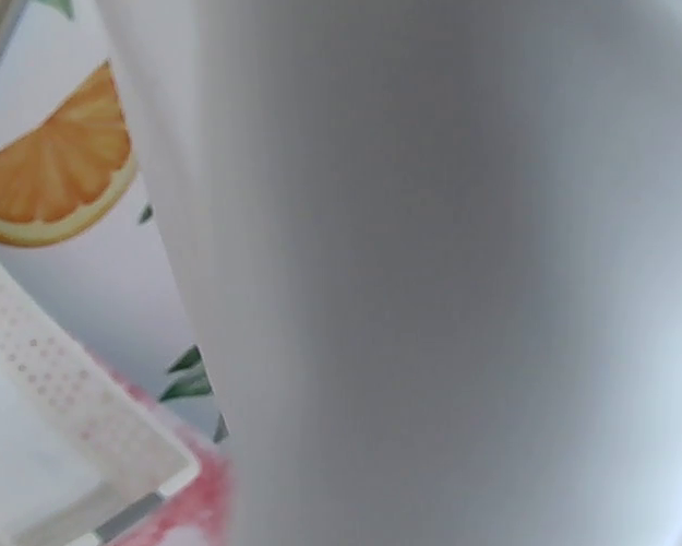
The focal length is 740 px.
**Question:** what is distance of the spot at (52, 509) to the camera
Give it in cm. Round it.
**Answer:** 54 centimetres

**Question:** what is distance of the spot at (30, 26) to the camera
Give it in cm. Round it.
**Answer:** 75 centimetres

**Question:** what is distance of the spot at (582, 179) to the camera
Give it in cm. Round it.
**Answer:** 5 centimetres

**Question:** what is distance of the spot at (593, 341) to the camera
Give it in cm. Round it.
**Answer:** 5 centimetres

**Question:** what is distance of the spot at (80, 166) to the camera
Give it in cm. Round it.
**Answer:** 78 centimetres

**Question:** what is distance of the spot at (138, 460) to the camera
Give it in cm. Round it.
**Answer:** 59 centimetres

